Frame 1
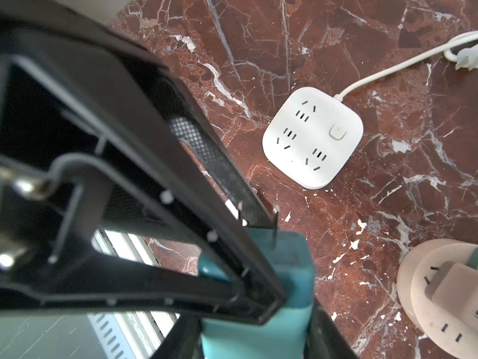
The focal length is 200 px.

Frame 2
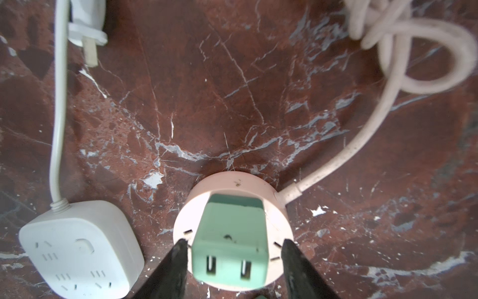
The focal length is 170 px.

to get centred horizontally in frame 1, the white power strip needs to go left.
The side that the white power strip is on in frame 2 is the left.
